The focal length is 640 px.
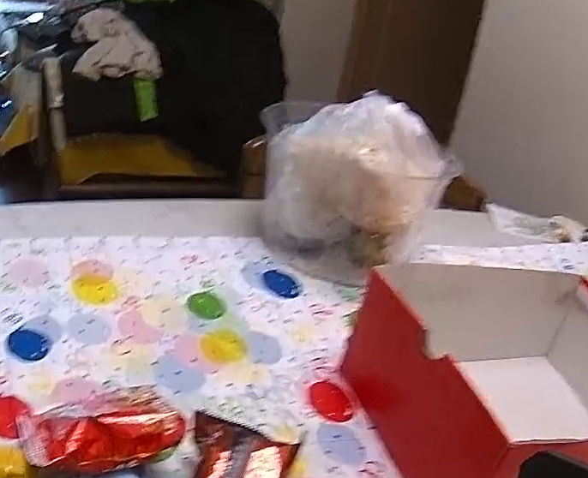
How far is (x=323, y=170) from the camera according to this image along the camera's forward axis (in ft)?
2.202

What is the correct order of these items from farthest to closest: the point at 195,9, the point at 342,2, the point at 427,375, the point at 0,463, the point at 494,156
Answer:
the point at 342,2
the point at 195,9
the point at 494,156
the point at 427,375
the point at 0,463

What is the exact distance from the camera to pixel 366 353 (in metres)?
0.535

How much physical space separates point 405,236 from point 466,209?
46.4 cm

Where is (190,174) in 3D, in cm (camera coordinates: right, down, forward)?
(-36.8, -23.7, 230.8)

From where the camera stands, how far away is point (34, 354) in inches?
19.45

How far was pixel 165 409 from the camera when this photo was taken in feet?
1.304

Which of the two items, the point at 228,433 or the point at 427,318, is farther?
the point at 427,318

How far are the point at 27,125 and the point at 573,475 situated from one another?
2265mm

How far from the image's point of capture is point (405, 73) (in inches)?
105.25

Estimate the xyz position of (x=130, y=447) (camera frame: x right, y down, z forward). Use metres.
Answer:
(-0.100, 0.130, 0.377)

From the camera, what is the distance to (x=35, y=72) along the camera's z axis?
7.166 ft

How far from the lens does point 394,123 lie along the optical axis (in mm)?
689

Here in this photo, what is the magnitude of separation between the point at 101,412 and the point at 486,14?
4.558 feet

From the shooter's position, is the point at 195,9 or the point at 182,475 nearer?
the point at 182,475

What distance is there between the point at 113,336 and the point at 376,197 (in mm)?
306

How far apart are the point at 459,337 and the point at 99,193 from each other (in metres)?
1.830

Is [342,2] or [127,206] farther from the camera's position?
[342,2]

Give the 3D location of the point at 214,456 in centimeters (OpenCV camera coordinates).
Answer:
(-4.8, 13.8, 39.2)

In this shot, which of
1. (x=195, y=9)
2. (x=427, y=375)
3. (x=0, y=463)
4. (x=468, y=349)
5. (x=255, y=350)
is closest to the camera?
(x=0, y=463)

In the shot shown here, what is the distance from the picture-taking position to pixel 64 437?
14.10 inches

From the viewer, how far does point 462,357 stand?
0.634m

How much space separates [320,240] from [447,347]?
0.190 meters
